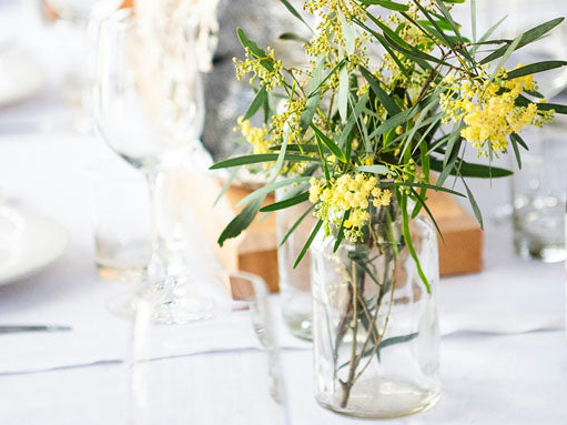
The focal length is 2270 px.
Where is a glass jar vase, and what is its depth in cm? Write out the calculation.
Location: (376, 319)
Edge pixels: (374, 416), (383, 205)
Apparent span = √((383 − 374)² + (416 − 205)²) = 211 px
Real span ≈ 13.6 cm
Distance = focal length × real span ÷ apparent span = 2270 × 13.6 ÷ 211 = 146.3 cm
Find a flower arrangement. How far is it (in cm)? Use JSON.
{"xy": [381, 133], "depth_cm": 141.3}
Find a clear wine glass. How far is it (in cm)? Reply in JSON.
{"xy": [517, 12], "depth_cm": 181.4}
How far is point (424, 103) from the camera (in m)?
1.411
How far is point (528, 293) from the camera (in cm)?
164.7
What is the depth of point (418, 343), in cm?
147.2
